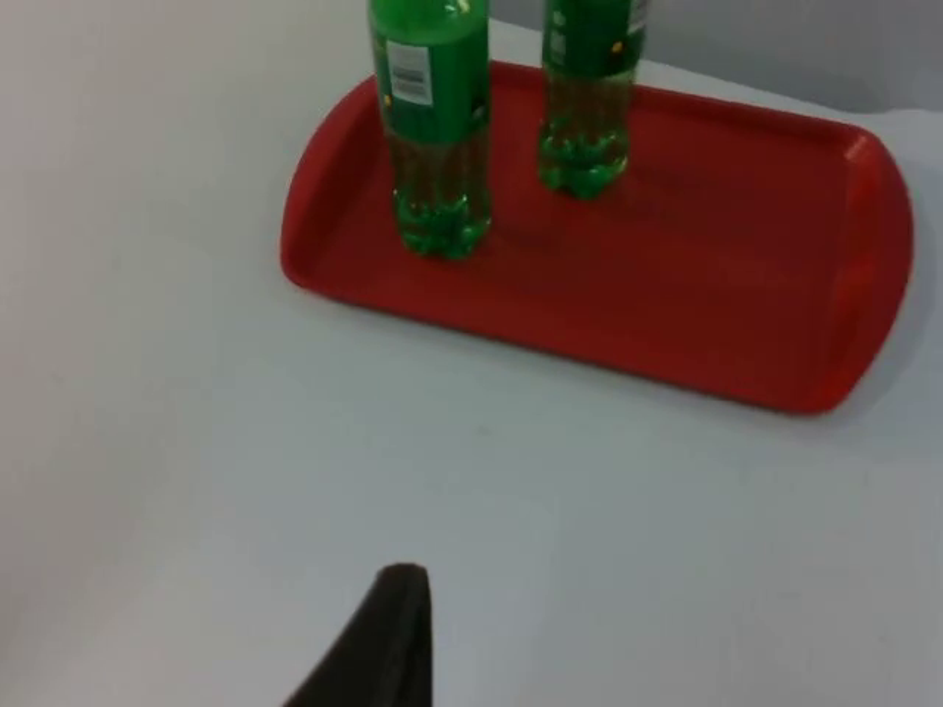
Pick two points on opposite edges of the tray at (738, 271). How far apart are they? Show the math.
True span ≈ 38.5 cm
Opposite edges: (305, 154), (905, 287)
Span in pixels = sqrt((905 - 305)^2 + (287 - 154)^2) = 615 px
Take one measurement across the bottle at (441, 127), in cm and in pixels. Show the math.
True span ≈ 5.9 cm
Opposite edges: (385, 129), (488, 127)
Span in pixels = sqrt((488 - 385)^2 + (129 - 127)^2) = 103 px
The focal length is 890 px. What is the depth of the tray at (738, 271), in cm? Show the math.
Depth = focal length * true span / span in pixels = 890 * 38.5 / 615 = 55.7 cm
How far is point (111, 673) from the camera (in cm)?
42.6
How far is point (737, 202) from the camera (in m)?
0.603
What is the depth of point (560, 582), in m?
0.445
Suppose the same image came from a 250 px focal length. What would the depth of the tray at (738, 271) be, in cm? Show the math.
Depth = focal length * true span / span in pixels = 250 * 38.5 / 615 = 15.7 cm
